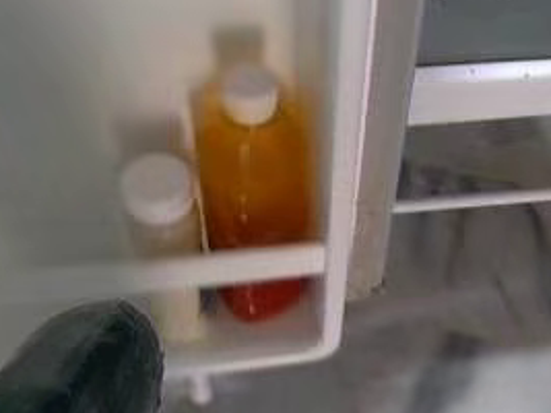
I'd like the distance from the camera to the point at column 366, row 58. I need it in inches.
13.9 in
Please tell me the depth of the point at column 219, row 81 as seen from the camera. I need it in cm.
45.9 cm
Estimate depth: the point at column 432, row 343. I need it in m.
0.902 m
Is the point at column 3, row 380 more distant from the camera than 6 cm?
yes
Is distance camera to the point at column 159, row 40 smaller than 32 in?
yes
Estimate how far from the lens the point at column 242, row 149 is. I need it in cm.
45.4 cm
